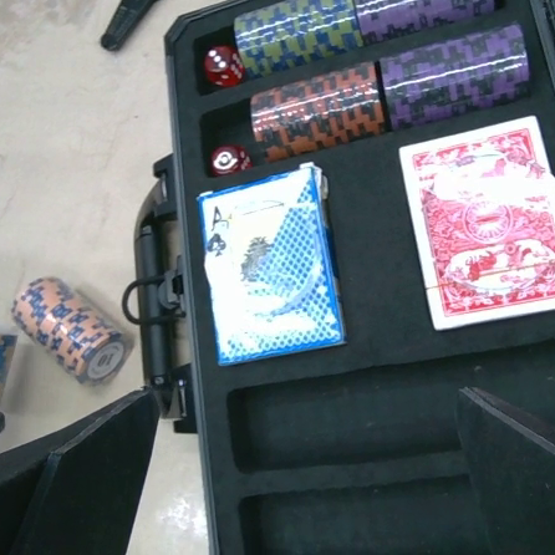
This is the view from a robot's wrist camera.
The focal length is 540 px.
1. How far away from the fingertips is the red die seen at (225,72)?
9 inches.
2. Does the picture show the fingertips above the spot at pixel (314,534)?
Yes.
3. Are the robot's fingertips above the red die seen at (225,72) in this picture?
No.
